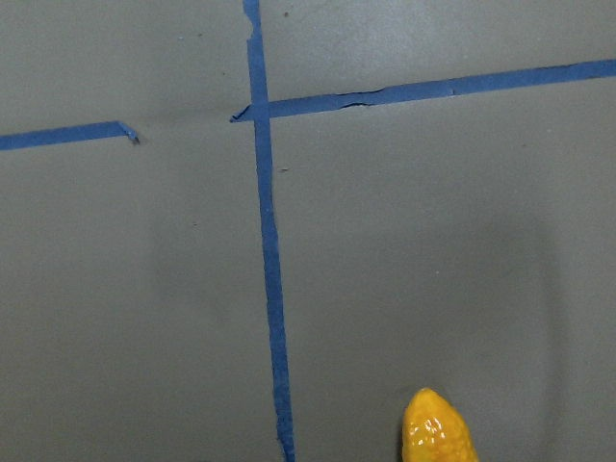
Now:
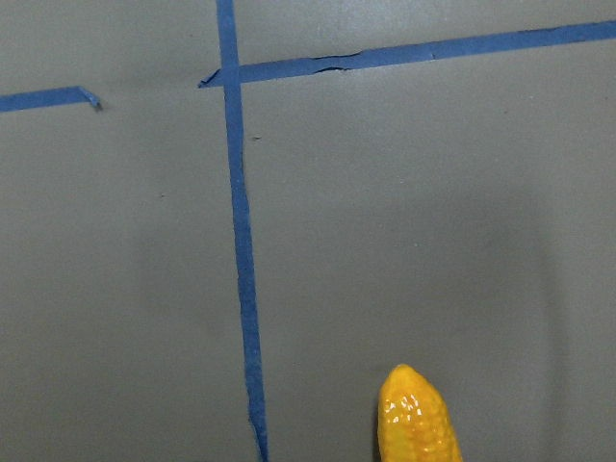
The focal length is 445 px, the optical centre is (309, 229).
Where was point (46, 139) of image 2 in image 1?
[87, 170]
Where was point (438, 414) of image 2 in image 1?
[461, 437]
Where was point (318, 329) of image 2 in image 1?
[343, 352]
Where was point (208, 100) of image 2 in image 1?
[239, 134]
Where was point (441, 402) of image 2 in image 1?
[463, 426]
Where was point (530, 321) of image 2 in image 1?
[549, 347]
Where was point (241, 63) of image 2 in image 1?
[270, 99]
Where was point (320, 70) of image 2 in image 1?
[344, 106]
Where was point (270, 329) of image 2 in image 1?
[298, 352]
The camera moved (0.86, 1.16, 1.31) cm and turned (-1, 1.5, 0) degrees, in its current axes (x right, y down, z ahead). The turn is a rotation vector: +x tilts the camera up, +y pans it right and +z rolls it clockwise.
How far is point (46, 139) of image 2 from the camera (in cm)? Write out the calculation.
Match in image 1: (87, 170)
Lens distortion: small
Corrected for the turn = (87, 170) rotated by (1, -1.5, 0) degrees = (72, 161)
Parallax in x = 72 - 46 = 26 px
Pixels from centre = 72 - 309 = -237 px
Depth = (focal length * move right - pixels from centre * move ahead) / parallax = (445 * 0.86 - (-237) * 1.31) / 26 = (382.7 - (-310.47)) / 26 = 693.17 / 26 = 26.7 cm
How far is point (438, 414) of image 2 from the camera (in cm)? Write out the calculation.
Match in image 1: (461, 437)
Lens distortion: small
Corrected for the turn = (461, 437) rotated by (1, -1.5, 0) degrees = (447, 426)
Parallax in y = 426 - 414 = 12 px
Pixels from centre = 426 - 229 = 197 px
Depth = (focal length * move down - pixels from centre * move ahead) / parallax = (445 * 1.16 - 197 * 1.31) / 12 = (516.2 - 258.07) / 12 = 258.13 / 12 = 21.5 cm
